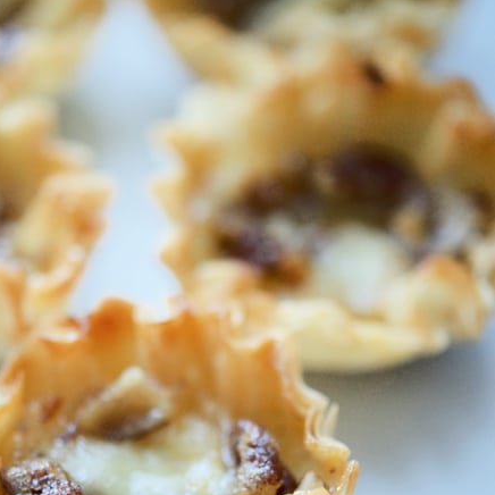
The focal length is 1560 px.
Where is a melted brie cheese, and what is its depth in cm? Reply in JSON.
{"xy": [156, 472], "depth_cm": 18.0}
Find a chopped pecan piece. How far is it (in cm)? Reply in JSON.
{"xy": [258, 466], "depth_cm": 17.8}
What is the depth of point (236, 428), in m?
0.187
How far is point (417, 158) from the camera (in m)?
0.224
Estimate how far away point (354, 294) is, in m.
0.207
